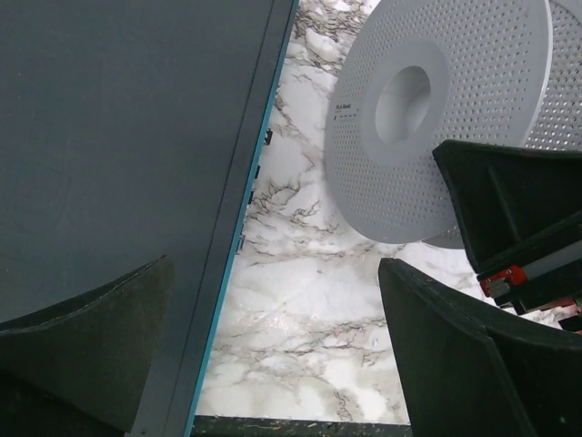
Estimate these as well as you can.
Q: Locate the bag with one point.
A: not found
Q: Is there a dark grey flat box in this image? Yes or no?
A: yes
